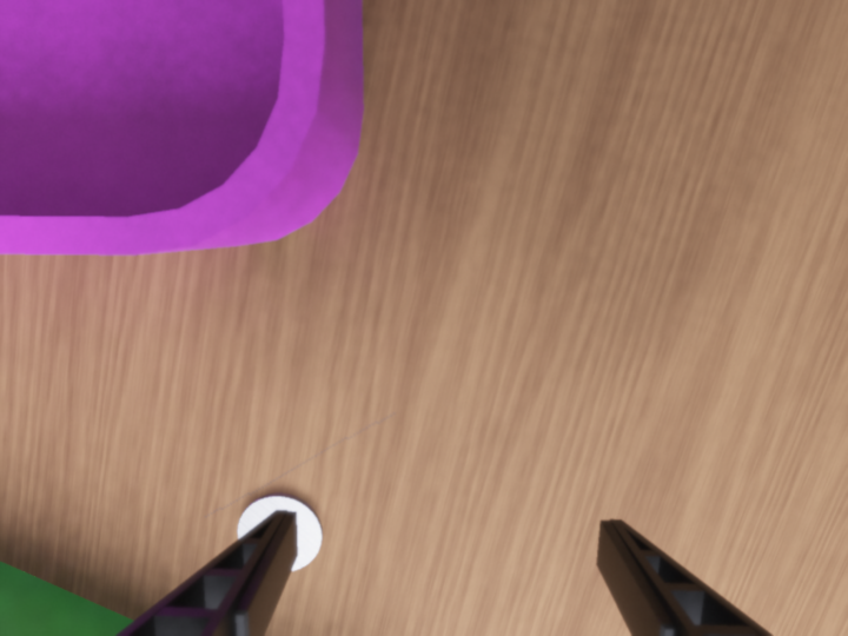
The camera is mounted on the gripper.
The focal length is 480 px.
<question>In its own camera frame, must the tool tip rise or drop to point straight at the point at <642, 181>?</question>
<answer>up</answer>
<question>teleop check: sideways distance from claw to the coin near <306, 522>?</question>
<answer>left 4.0 centimetres</answer>
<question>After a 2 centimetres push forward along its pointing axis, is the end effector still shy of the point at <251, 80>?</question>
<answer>yes</answer>
